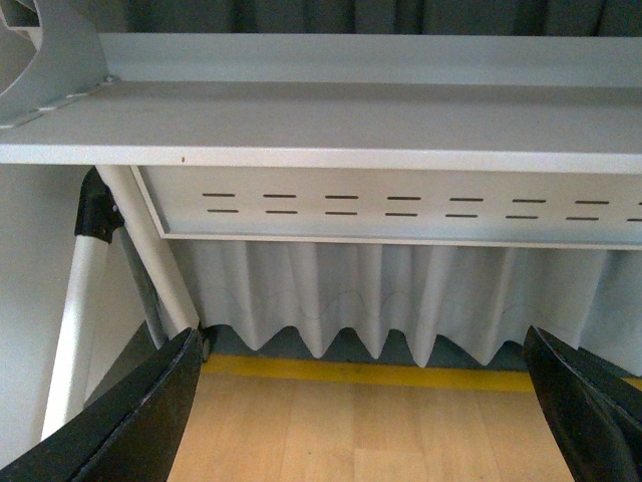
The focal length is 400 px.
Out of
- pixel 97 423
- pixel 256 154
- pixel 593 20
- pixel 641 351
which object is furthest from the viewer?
pixel 641 351

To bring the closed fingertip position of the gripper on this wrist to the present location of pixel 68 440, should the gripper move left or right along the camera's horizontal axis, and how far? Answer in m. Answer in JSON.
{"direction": "left", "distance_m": 0.050}

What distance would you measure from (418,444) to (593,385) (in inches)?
26.55

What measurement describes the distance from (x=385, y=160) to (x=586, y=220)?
1.284 feet

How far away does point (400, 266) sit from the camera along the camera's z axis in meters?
0.723

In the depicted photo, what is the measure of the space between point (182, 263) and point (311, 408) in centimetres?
35.8

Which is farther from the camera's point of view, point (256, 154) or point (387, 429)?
point (387, 429)

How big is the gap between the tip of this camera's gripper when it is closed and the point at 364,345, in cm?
76.3

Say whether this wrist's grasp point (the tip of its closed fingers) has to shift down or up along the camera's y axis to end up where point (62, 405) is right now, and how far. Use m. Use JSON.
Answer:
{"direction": "down", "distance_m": 0.163}

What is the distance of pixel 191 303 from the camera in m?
0.729

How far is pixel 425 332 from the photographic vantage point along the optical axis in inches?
29.42

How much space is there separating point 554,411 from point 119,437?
0.087 metres

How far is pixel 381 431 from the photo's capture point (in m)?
0.687

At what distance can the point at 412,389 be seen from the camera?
75.3 cm

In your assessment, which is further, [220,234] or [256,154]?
[220,234]

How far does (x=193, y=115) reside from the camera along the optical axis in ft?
1.464

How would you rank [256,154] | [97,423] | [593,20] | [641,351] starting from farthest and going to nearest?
1. [641,351]
2. [593,20]
3. [256,154]
4. [97,423]

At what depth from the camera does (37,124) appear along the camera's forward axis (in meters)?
0.389

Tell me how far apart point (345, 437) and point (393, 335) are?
0.232 meters

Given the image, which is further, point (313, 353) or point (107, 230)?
point (313, 353)

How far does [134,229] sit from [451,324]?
0.622m

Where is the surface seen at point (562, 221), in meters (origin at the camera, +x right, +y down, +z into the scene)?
(0.348, -0.037, 0.573)

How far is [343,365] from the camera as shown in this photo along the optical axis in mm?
798

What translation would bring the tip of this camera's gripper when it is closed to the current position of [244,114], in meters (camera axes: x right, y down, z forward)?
(-0.097, -0.173, 0.358)

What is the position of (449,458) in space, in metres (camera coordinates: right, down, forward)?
(0.210, 0.343, 0.644)

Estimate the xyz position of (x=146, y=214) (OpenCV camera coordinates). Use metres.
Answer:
(-0.253, -0.047, 0.581)

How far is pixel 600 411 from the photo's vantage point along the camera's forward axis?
0.074 meters
